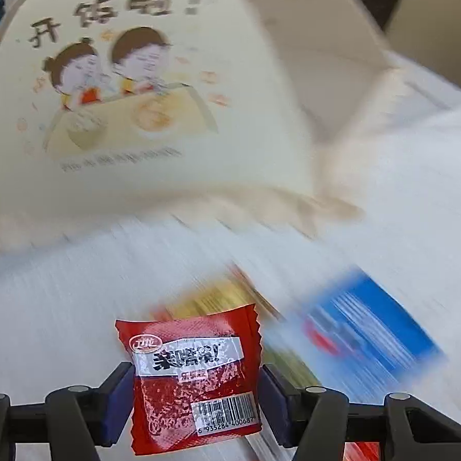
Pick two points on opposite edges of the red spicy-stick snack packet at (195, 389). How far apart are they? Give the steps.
True size ≈ 4.3 cm
Opposite edges: (186, 319), (203, 443)
Apparent size = √((203 − 186)² + (443 − 319)²) = 125 px
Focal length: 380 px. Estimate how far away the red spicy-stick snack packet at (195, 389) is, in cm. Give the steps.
Depth = focal length × true size / apparent size = 380 × 4.3 / 125 = 13.1 cm
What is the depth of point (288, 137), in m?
0.30
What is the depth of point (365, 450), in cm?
19.7
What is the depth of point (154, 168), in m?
0.33
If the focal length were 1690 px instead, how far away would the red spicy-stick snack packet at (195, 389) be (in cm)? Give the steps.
Depth = focal length × true size / apparent size = 1690 × 4.3 / 125 = 58.1 cm
